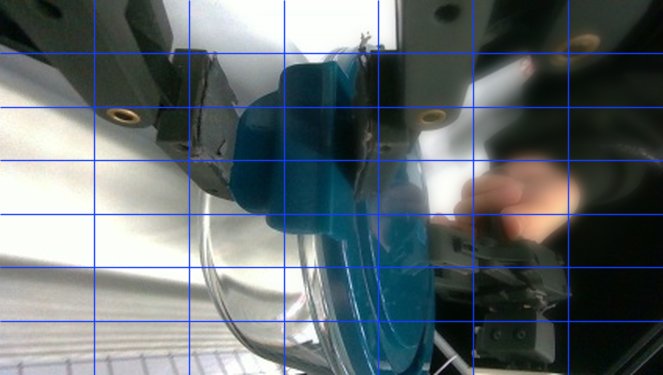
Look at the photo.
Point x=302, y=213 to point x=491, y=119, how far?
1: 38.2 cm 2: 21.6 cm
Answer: 1
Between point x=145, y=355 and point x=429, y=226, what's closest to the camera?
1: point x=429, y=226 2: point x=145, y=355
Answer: 1
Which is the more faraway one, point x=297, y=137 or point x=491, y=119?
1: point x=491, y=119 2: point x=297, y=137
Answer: 1
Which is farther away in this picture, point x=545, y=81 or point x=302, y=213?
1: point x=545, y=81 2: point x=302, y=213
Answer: 1
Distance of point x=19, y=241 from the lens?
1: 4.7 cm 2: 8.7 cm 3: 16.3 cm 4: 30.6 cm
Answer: 3
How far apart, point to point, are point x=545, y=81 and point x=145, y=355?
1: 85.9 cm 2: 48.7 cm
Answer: 2
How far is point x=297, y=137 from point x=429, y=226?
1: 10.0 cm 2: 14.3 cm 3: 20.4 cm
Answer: 2
